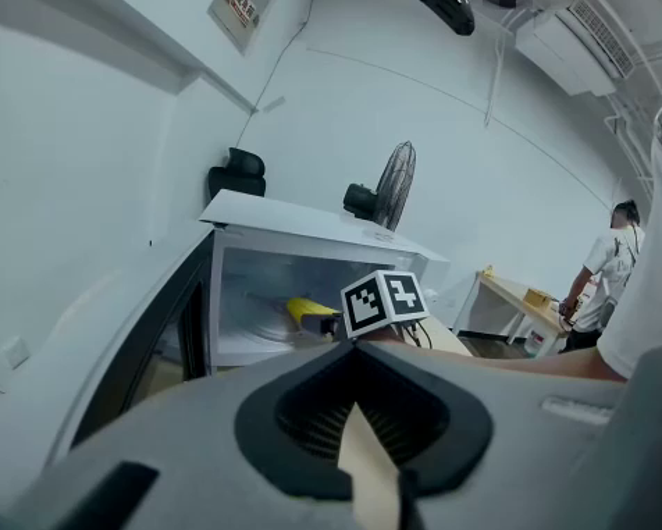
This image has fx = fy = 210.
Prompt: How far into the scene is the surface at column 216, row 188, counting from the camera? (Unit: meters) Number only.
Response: 1.118

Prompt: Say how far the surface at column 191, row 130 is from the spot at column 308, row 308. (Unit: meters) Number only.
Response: 1.115

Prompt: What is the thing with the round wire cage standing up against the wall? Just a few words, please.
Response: An electric fan

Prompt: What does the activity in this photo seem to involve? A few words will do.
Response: Using an open microwave

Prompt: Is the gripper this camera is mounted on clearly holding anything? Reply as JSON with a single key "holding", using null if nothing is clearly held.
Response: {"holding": null}

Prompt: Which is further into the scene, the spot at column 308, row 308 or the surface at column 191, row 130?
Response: surface at column 191, row 130

